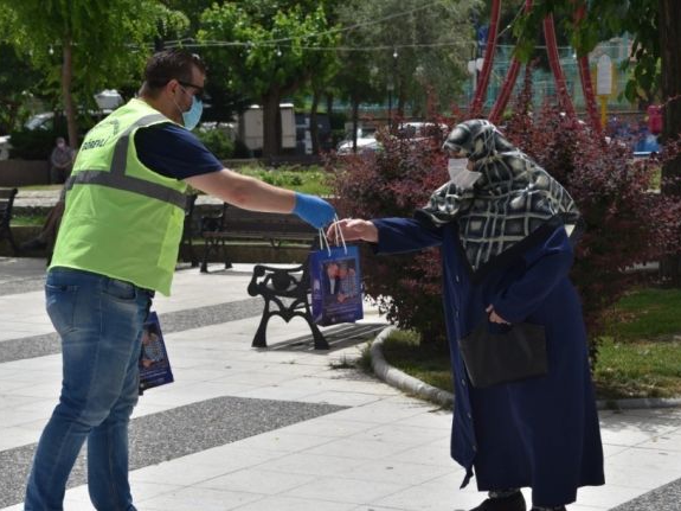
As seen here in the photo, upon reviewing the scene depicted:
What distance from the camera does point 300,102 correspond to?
2344 inches

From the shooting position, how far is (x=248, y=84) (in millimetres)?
45932

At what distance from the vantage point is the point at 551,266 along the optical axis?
5524mm

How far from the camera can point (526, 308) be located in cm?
549

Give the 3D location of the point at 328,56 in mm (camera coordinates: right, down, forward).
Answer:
(-360, -6049, 45937)

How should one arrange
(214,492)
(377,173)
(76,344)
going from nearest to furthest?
(76,344) < (214,492) < (377,173)

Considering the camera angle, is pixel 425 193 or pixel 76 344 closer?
pixel 76 344

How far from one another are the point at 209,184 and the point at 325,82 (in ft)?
144

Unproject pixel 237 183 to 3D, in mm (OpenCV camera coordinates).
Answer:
(-376, -264, 5507)

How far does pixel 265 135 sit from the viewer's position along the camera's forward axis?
46.8 m

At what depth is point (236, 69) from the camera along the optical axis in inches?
1807

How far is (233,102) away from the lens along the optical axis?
50.8m

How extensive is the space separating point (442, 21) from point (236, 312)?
41700 millimetres

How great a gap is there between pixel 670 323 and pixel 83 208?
7161 millimetres

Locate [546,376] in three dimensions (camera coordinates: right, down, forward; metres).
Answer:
(0.76, 0.45, 5.59)

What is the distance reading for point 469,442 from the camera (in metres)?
5.86

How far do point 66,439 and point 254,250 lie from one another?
12.0 m

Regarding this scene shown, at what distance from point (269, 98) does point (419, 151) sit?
1446 inches

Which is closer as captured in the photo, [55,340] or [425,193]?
[425,193]

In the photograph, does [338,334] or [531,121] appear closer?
[531,121]

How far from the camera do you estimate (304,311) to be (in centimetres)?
1175

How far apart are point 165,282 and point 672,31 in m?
9.04

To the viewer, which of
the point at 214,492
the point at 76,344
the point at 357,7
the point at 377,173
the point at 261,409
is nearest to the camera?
the point at 76,344
